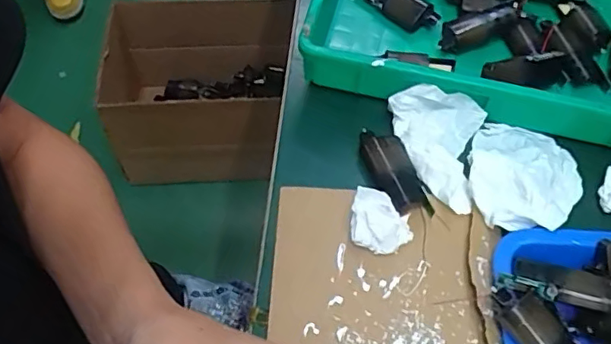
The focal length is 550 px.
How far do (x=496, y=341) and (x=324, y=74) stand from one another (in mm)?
284

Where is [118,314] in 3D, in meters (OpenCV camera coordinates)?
(-0.088, 0.068, 0.260)

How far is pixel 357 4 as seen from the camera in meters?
0.648

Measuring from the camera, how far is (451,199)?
0.499 m

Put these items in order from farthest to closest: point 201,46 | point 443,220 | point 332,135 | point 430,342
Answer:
1. point 201,46
2. point 332,135
3. point 443,220
4. point 430,342

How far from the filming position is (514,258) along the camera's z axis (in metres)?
0.449

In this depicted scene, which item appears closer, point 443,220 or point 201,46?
point 443,220

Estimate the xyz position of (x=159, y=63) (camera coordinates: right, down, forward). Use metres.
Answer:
(-0.394, -0.292, 1.480)

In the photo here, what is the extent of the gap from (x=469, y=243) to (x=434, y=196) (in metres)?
0.057

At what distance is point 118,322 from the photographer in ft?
0.848

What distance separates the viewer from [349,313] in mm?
448

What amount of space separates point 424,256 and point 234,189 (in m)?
0.893

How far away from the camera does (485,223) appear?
47.8 centimetres

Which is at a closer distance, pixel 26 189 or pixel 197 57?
pixel 26 189

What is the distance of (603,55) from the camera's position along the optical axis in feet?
1.950

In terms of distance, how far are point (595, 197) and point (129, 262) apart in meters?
0.424

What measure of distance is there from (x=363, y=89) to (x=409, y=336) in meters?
0.238

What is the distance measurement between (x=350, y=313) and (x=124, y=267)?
21.5 cm

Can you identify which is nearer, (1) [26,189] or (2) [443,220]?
(1) [26,189]

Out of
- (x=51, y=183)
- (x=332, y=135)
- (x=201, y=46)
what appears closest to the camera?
(x=51, y=183)

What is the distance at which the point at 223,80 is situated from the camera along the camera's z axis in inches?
58.37

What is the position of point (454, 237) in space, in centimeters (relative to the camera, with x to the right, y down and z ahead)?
(13.3, 5.8, 49.0)

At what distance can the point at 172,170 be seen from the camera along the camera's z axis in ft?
4.367
